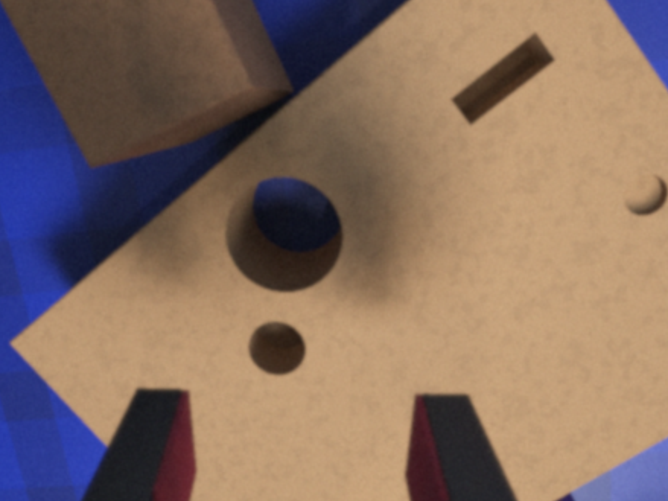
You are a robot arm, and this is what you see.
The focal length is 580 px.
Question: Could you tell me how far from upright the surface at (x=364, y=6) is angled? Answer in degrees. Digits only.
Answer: 90

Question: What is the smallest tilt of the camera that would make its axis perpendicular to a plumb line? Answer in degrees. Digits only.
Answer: 75

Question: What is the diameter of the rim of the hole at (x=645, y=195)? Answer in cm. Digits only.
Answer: 1

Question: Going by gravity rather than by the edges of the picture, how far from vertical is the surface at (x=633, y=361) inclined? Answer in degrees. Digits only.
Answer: 90

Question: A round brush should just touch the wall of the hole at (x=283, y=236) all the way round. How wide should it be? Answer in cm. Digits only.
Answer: 3

